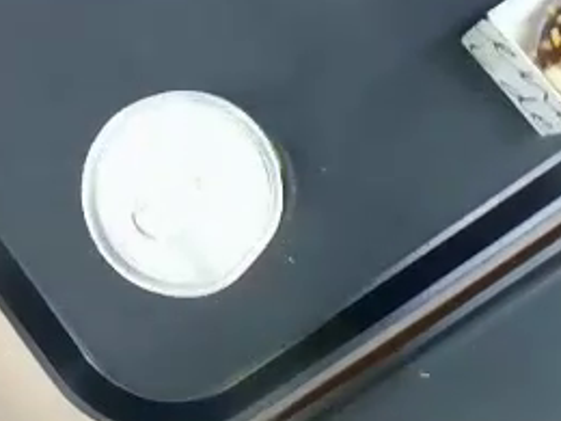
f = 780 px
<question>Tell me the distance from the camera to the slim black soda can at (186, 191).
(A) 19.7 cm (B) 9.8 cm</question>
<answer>(A) 19.7 cm</answer>
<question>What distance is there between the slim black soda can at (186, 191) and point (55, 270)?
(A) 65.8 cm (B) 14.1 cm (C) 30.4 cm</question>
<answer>(B) 14.1 cm</answer>
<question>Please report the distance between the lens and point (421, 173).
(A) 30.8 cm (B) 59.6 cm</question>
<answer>(A) 30.8 cm</answer>
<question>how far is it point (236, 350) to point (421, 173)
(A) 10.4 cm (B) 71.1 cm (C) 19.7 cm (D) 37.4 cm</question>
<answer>(A) 10.4 cm</answer>
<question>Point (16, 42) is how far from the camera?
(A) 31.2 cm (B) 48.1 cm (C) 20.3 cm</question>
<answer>(A) 31.2 cm</answer>
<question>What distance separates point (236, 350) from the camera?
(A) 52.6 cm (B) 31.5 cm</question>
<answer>(B) 31.5 cm</answer>
